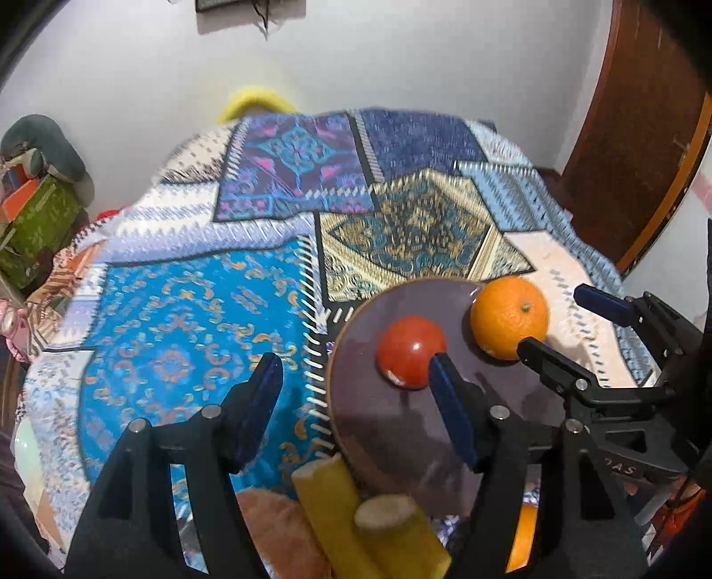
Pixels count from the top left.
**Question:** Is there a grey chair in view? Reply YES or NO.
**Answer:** NO

**Question:** Nearer to camera: the surface at column 264, row 64, or the patterned cloth at column 177, row 320? Not visible? Then just say "NOT_FOUND".
**Answer:** patterned cloth at column 177, row 320

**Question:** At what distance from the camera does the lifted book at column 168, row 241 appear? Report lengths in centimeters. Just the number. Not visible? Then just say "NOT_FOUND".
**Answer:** NOT_FOUND

**Question:** In terms of distance from the camera, does the tomato at column 410, row 352 exceed the surface at column 434, row 193? Reply YES or NO. Not visible? Then just say "NOT_FOUND".
**Answer:** NO

**Question:** Point to the dark plate. Not visible? Then just say "NOT_FOUND".
**Answer:** column 400, row 449

